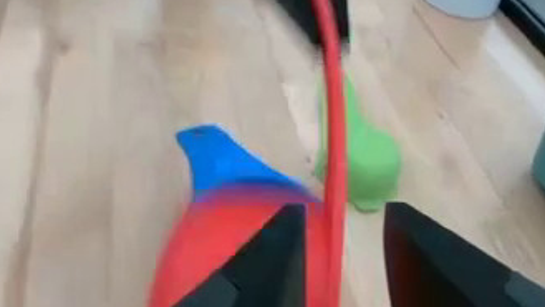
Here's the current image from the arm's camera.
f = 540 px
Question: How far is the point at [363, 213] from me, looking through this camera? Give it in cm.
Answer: I'd estimate 36.7 centimetres.

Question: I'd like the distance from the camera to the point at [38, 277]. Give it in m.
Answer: About 0.305 metres.

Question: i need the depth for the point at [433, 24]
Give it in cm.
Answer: It's 56.4 centimetres away.

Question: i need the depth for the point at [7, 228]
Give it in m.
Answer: Somewhere near 0.324 metres.

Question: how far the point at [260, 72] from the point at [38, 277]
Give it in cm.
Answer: approx 24.4 centimetres

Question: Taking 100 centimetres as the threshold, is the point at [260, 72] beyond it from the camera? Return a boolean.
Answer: False

